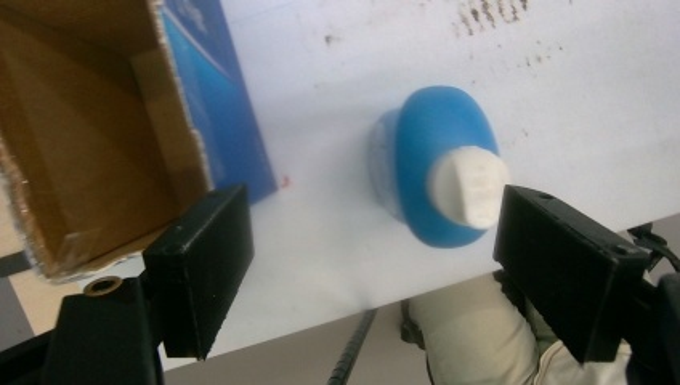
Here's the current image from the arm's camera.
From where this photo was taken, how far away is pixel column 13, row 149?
Roughly 0.173 m from the viewpoint.
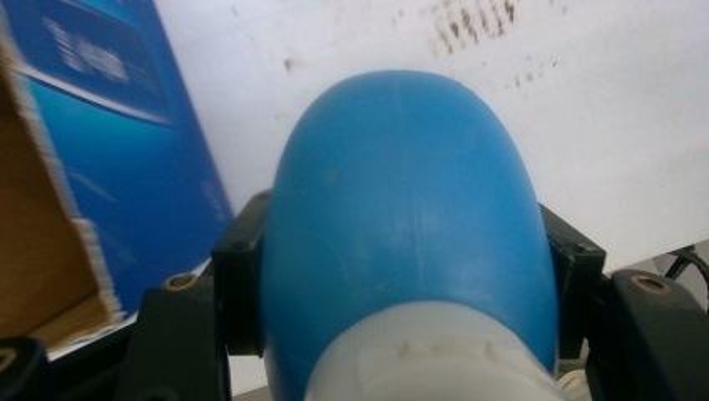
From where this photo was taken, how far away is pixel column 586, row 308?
Roughly 0.078 m from the viewpoint.
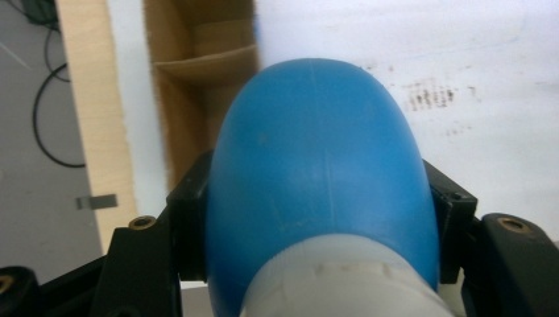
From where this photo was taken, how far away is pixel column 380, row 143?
Roughly 0.075 m from the viewpoint.
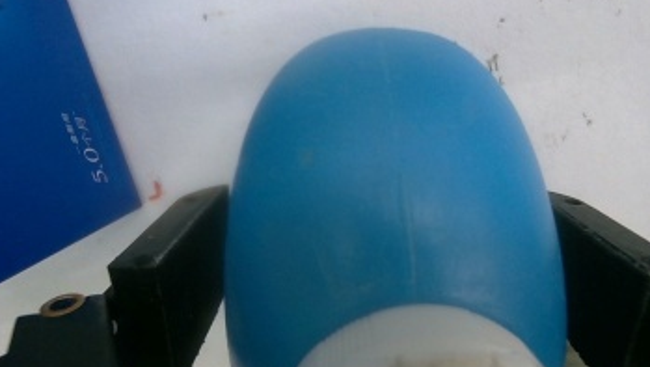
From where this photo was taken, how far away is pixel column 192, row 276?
Roughly 0.082 m from the viewpoint.
